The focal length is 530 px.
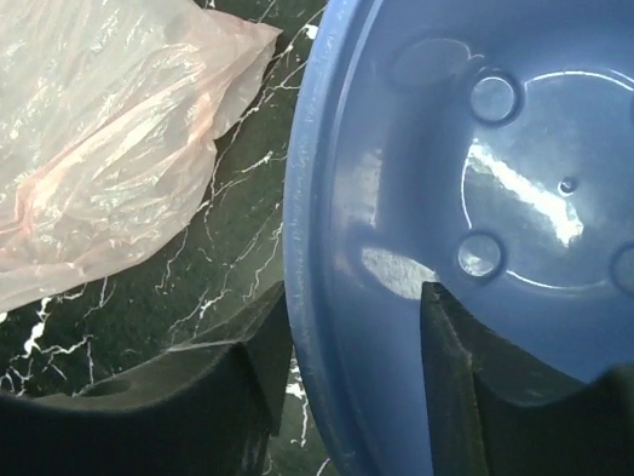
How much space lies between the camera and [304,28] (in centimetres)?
37.2

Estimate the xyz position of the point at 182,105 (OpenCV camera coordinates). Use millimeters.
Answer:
(-82, -81, 333)

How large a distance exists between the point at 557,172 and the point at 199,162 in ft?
0.779

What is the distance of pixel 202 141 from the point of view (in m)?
0.350

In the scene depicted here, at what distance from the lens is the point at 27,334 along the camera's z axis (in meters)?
0.460

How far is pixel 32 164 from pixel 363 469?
1.031ft

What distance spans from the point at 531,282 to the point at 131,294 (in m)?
0.333

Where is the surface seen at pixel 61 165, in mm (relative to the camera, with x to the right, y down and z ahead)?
(-153, -44, 337)

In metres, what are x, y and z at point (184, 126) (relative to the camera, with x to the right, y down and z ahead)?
(-0.082, -0.070, 0.340)

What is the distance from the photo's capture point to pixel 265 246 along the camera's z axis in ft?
1.324

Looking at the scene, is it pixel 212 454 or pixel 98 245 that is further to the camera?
pixel 98 245

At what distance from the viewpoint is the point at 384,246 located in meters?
0.165

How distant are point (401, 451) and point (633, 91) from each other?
0.153 m

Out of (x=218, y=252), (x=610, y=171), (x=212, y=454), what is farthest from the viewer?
(x=218, y=252)

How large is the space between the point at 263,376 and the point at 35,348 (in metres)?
0.424

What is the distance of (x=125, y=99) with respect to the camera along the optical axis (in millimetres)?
333

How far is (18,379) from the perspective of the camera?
1.538 ft

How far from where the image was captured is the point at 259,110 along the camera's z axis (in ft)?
1.275

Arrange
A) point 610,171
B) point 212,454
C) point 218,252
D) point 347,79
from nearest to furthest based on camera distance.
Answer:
point 212,454
point 347,79
point 610,171
point 218,252

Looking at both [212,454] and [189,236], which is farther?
[189,236]

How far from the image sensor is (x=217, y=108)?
13.50 inches

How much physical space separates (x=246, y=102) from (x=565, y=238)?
24.5cm

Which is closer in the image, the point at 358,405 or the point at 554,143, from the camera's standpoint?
the point at 358,405
